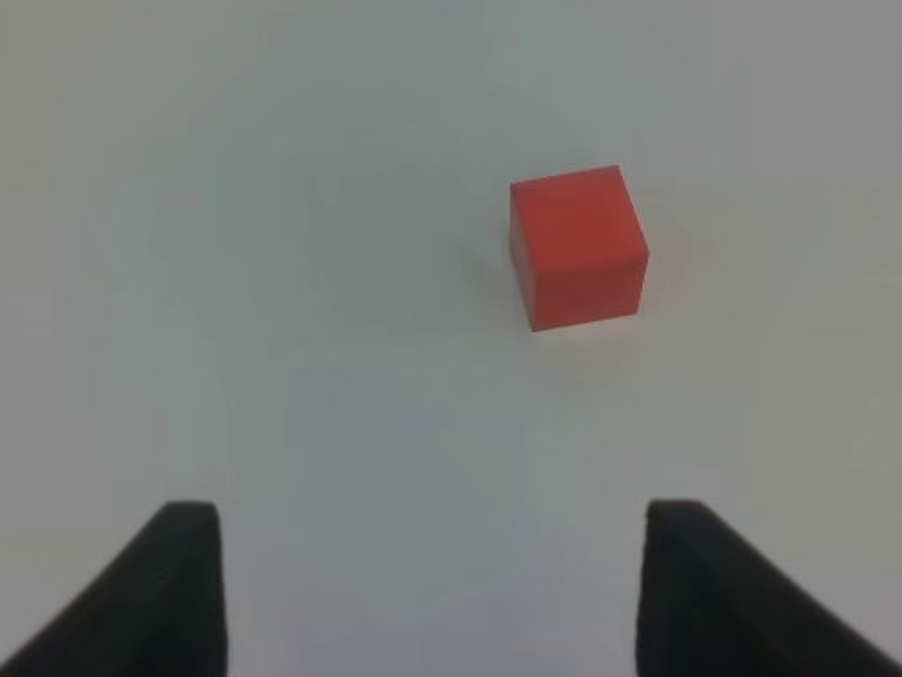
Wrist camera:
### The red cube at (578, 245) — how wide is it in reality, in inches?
1.9 inches.

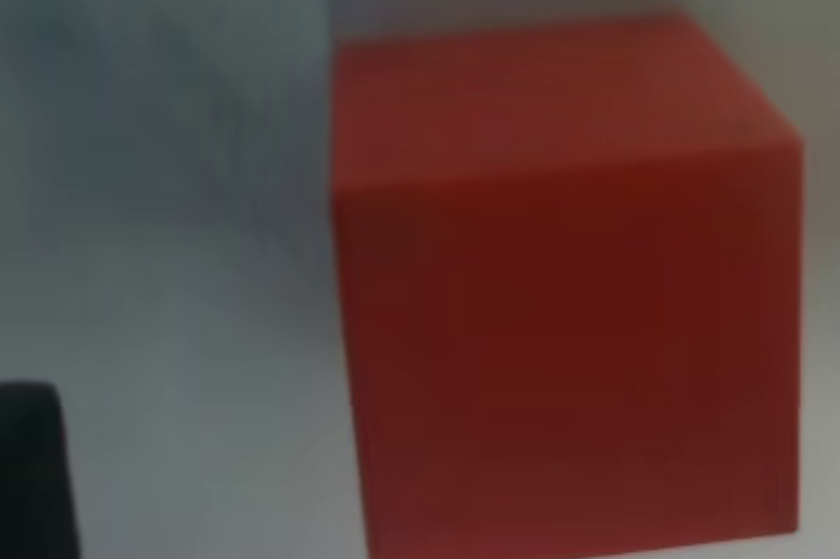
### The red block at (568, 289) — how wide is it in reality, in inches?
1.6 inches.

